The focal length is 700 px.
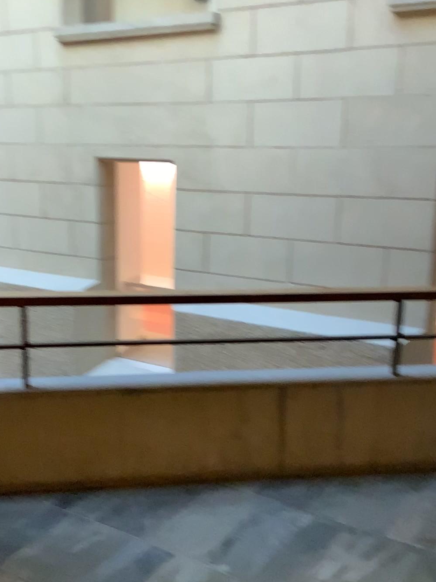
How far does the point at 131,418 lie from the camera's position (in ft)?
10.8

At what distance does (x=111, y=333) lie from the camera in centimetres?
328

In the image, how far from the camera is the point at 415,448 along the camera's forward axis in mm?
3590

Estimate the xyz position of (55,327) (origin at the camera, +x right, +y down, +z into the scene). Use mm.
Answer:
(-756, 168, 3224)

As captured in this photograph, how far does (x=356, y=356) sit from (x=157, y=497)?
1238 millimetres

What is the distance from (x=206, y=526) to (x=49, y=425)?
0.88m

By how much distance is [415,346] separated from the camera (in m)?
3.69

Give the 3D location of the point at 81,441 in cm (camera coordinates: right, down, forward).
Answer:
(-64, 71, 327)

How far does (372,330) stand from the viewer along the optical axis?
11.7ft

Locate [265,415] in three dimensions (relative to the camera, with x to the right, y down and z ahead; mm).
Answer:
(232, 612, 3418)

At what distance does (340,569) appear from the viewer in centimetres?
268

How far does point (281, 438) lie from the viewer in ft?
11.3

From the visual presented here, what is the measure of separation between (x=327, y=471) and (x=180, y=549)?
1042mm

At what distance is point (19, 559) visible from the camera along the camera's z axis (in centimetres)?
267

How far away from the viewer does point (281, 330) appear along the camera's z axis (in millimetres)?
3438
